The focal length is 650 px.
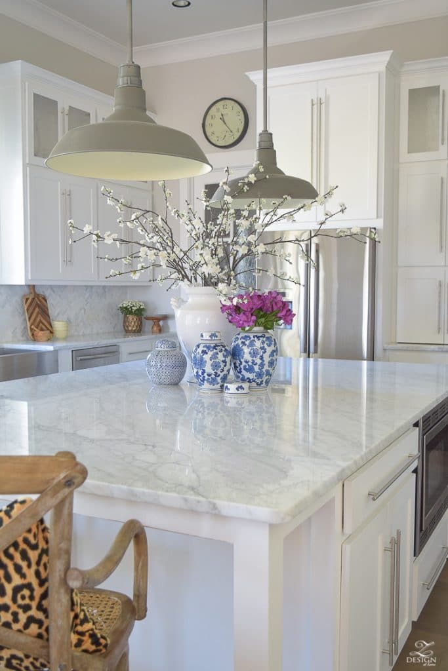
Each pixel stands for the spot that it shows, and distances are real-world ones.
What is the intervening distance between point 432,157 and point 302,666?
11.7 ft

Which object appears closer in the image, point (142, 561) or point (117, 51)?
point (142, 561)

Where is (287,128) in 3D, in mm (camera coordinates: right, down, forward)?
(435, -1415, 4426)

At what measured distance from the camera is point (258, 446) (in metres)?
1.51

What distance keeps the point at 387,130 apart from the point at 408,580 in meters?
3.03

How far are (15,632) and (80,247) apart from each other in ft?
12.3

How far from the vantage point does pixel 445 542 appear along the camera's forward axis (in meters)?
2.77

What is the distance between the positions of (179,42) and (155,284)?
1978mm

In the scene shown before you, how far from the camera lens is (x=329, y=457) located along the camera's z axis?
142 centimetres

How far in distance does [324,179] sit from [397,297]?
0.95 meters

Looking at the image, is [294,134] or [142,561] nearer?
[142,561]

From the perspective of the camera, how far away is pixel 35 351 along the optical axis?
13.1 ft

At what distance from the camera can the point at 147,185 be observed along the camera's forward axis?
5.36m

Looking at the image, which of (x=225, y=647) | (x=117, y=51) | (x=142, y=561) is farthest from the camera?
(x=117, y=51)

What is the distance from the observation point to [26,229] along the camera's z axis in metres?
4.09

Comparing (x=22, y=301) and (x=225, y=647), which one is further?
(x=22, y=301)

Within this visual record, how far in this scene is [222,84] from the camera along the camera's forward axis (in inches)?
204

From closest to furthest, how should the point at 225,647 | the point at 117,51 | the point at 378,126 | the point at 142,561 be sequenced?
the point at 142,561 < the point at 225,647 < the point at 378,126 < the point at 117,51

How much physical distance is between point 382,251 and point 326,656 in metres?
3.11

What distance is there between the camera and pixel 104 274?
4859 millimetres

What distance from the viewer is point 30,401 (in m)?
2.09

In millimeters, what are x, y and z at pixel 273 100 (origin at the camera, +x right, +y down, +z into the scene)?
(344, -1620, 4461)

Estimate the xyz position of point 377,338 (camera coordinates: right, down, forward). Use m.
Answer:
(1.00, 0.02, 4.21)
